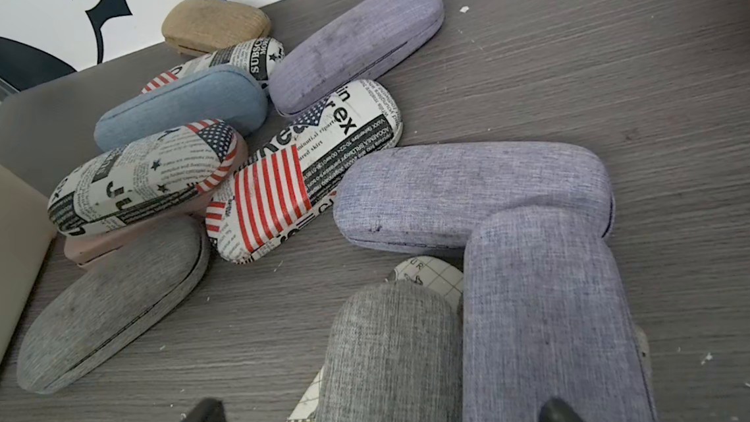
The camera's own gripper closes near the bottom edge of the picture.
What distance lies between the grey case located at [379, 384] and the tips of the gripper in cm? Digits only.
7.7

